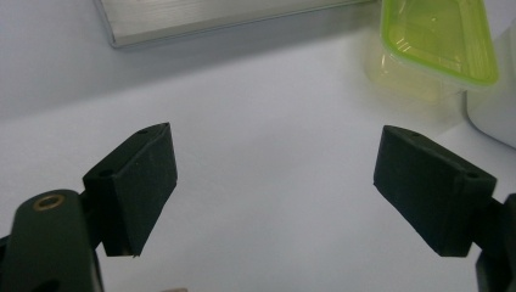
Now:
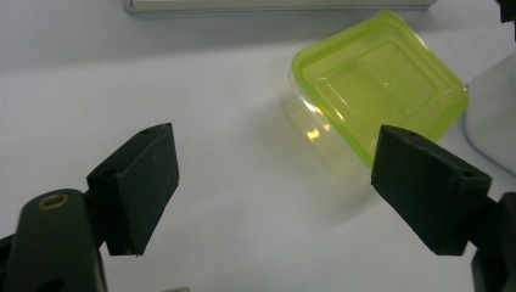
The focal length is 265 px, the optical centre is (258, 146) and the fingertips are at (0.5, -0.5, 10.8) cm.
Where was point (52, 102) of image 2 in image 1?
[53, 139]
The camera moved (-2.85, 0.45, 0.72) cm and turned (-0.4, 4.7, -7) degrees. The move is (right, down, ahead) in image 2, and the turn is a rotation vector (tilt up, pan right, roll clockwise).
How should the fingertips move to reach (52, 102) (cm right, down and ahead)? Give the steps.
In image 1: (53, 139)
Lens distortion: small
With the camera's turn undone = (53, 139) rotated by (0.4, -4.7, 7) degrees = (18, 108)
Shift in x = 18 - 52 = -34 px
Pixels from centre = 18 - 258 = -240 px
Depth = (focal length * move right - pixels from centre * move ahead) / shift = (265 * (-2.85) - (-240) * 0.72) / (-34) = (-755.25 - (-172.8)) / (-34) = -582.45 / (-34) = 17.1 cm
Right of the camera = (x - centre x) * depth / focal length = (52 - 258) * 17.1 / 265 = -13.3 cm
Down from the camera = (y - centre y) * depth / focal length = (102 - 146) * 17.1 / 265 = -2.8 cm
Offset = (right, down, depth) - fingertips = (-13.3, -2.8, 17.1) - (0.5, -0.5, 10.8) = (-13.8, -2.3, 6.3) cm
Between the fingers? no
